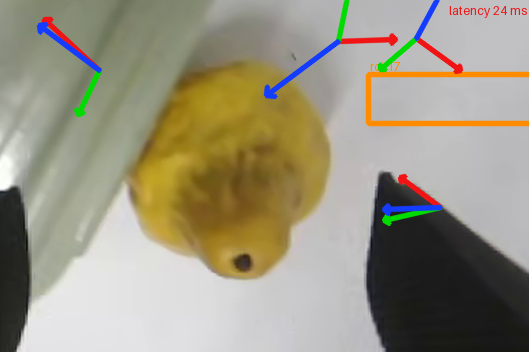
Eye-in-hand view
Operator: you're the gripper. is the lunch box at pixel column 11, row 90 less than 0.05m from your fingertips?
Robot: no
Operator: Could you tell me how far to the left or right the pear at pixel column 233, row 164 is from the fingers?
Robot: right 0.011m
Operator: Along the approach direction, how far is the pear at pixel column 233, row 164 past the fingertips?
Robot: 0.082m
